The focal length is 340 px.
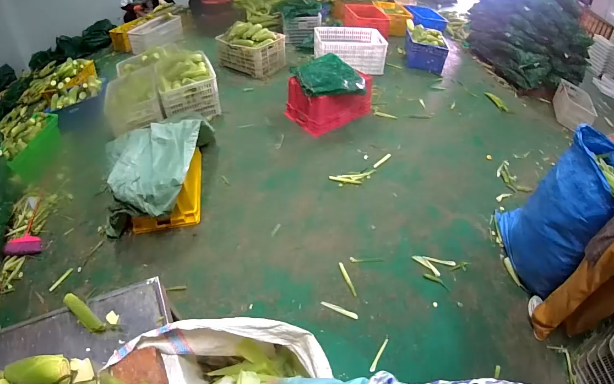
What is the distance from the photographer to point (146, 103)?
7.934 feet

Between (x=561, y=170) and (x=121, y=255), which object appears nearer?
(x=561, y=170)

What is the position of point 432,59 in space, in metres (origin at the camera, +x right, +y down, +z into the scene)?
(1.356, -1.466, 3.314)

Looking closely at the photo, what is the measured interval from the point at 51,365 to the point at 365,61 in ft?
11.072

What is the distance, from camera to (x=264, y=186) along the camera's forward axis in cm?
207.5

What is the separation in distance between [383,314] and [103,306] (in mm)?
1228

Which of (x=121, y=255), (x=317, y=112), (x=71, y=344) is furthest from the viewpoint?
(x=317, y=112)

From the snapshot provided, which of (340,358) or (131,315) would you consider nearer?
(131,315)

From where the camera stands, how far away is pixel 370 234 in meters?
1.820

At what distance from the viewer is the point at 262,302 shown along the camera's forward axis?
1.519m

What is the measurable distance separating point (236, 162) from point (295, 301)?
3.603 feet

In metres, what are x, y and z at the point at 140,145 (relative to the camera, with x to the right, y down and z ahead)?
(-0.976, -0.298, 1.832)

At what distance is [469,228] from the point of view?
6.194 ft

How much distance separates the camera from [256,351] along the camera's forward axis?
766mm

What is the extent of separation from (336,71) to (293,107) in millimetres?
428

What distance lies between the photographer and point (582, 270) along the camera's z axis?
1158mm

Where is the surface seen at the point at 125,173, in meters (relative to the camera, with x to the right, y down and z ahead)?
(-1.005, -0.125, 1.697)

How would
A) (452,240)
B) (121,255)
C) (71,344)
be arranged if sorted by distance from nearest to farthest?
1. (71,344)
2. (121,255)
3. (452,240)

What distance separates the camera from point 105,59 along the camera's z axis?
456.1 cm

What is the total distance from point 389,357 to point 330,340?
0.962ft

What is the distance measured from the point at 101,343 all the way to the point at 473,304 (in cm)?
166.3

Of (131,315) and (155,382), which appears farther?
(131,315)

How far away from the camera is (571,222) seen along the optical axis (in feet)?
3.971
